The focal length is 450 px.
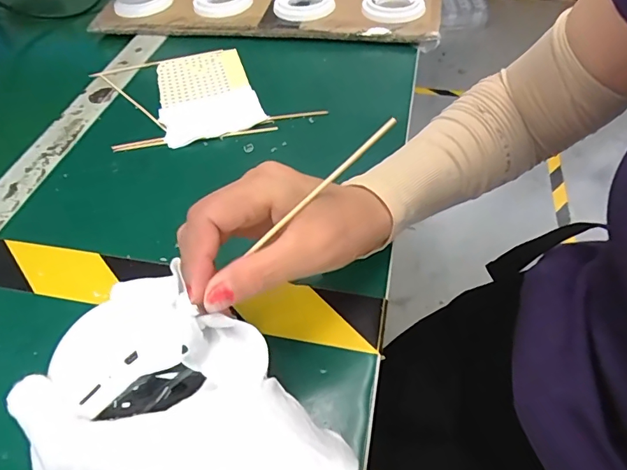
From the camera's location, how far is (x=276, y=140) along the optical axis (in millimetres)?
405

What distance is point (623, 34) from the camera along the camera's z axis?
255 millimetres

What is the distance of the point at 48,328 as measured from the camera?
0.977 feet

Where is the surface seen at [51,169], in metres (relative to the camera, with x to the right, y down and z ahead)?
(-0.231, -0.058, 0.401)

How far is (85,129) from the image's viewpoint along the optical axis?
1.438ft

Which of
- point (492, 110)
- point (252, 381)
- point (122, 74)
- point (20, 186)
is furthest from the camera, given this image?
point (122, 74)

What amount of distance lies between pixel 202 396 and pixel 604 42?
0.972 ft

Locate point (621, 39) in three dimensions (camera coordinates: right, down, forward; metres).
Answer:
(0.179, -0.113, 0.256)

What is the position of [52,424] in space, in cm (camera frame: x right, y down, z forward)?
(-10.5, 7.6, 18.7)

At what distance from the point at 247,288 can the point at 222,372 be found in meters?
0.040

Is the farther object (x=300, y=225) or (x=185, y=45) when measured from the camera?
(x=185, y=45)

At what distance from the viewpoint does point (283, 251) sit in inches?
8.29

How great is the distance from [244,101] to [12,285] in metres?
0.246

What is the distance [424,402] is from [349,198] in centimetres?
28.7

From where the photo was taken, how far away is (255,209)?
8.46 inches

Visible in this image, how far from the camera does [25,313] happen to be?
306 mm

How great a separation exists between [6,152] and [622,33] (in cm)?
122.0

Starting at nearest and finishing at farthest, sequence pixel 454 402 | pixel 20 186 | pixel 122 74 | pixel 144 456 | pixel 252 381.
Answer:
pixel 144 456
pixel 252 381
pixel 20 186
pixel 454 402
pixel 122 74

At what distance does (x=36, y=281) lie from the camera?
323 millimetres

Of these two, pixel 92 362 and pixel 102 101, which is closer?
pixel 92 362

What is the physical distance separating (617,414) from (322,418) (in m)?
0.197

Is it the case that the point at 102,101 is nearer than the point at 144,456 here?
No

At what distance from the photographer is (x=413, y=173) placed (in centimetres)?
28.6
